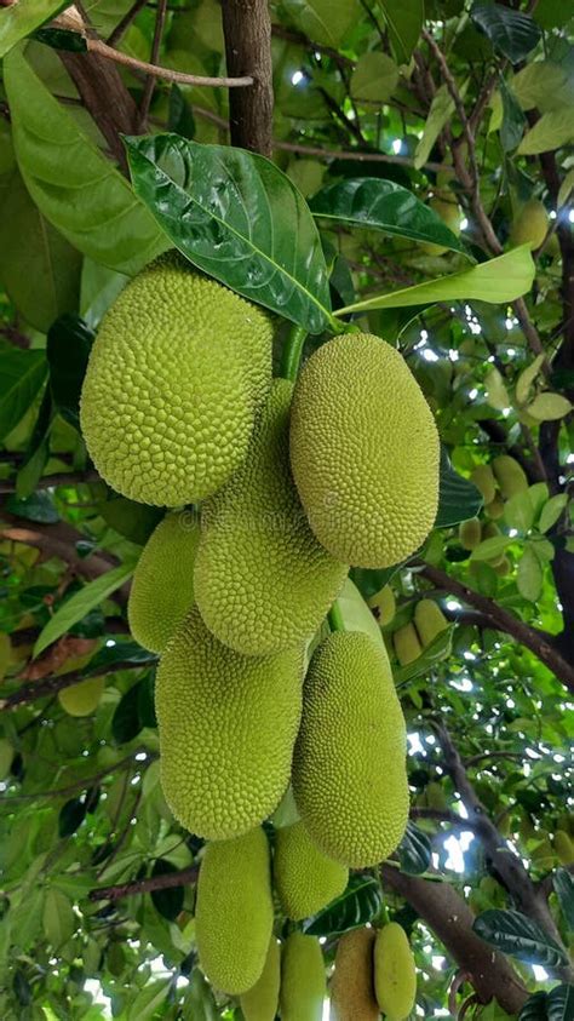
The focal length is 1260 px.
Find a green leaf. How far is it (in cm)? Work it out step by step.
Position in the image: (236, 222)
Opposite edges: (125, 139), (328, 304)
Size in pixels = √((328 - 125)² + (304 - 139)²) = 262 px
True size ≈ 20.2 cm
Distance from the camera = focal length · true size / size in pixels = 1260 · 20.2 / 262 = 97.1 cm
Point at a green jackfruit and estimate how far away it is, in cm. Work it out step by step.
Position in the image: (263, 549)
Opposite edges: (260, 653), (277, 379)
Size in pixels = √((277 - 260)² + (653 - 379)²) = 275 px
True size ≈ 22.5 cm
Distance from the camera = focal length · true size / size in pixels = 1260 · 22.5 / 275 = 103.1 cm
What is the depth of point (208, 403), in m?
0.961
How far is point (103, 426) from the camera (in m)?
0.953
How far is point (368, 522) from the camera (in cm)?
98.3
